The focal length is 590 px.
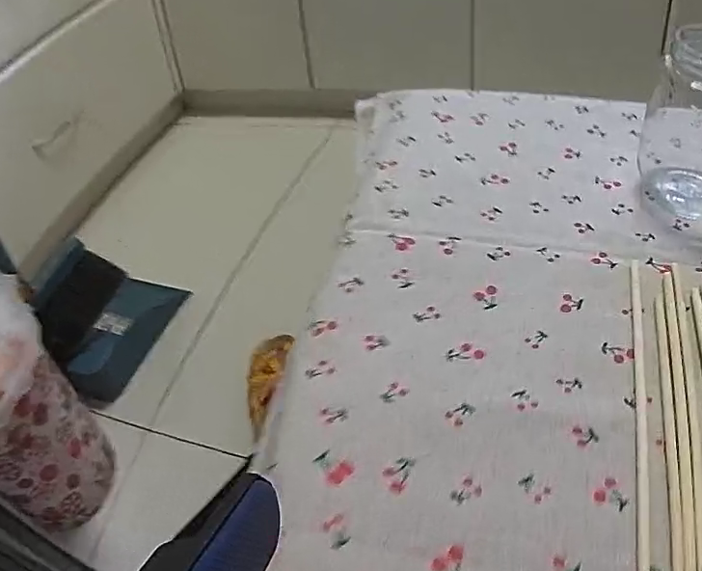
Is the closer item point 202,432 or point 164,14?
point 202,432

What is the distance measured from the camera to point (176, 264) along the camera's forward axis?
42.82 inches

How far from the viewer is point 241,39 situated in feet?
4.225

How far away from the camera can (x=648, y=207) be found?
36.7cm

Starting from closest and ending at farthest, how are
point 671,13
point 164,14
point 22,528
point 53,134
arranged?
point 22,528 → point 671,13 → point 53,134 → point 164,14

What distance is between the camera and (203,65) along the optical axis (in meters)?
1.375

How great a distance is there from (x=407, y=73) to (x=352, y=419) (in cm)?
107.8

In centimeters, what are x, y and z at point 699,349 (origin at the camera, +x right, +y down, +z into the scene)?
(18.4, 3.4, 27.7)

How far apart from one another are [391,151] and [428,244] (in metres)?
0.110

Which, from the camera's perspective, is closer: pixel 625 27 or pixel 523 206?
pixel 523 206

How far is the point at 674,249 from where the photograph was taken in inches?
13.22

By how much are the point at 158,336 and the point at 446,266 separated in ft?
2.394

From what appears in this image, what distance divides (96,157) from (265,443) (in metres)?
1.128

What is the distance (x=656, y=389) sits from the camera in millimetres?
267

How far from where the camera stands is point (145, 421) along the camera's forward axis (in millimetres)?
852

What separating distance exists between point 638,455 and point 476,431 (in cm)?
7.8

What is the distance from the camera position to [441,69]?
46.83 inches

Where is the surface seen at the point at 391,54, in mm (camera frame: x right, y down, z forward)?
(65, -488, 1201)

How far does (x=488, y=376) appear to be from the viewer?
0.291 metres

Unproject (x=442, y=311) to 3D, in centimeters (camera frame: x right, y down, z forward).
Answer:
(5.0, 1.4, 32.6)

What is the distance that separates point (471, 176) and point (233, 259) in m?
0.724

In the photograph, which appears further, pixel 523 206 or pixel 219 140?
pixel 219 140

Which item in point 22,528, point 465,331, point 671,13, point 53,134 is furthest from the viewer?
point 53,134
